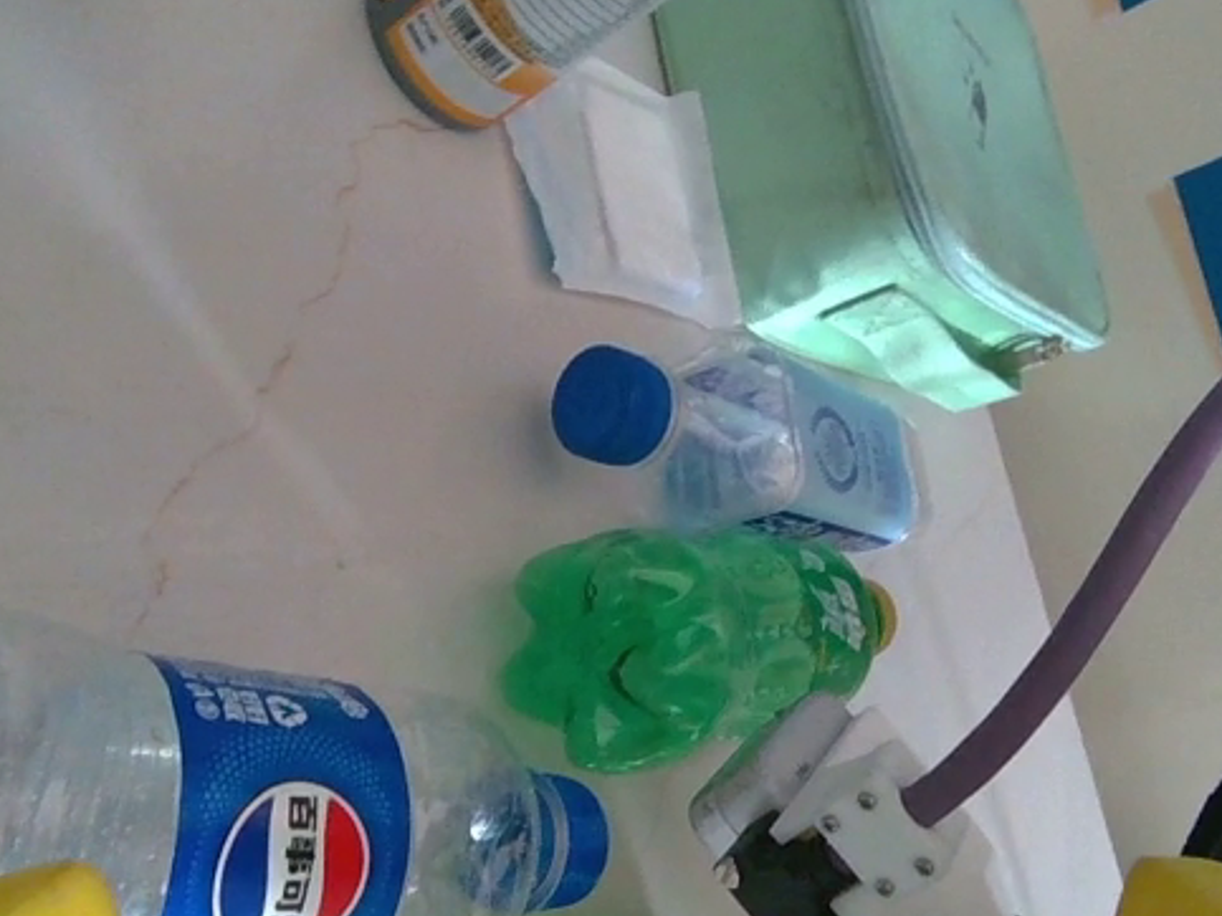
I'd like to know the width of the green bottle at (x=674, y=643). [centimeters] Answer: Around 5.3 cm, I'd say.
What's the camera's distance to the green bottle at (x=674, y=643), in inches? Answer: It's 9.4 in away.
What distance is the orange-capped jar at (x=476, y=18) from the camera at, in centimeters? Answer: 26.7 cm.
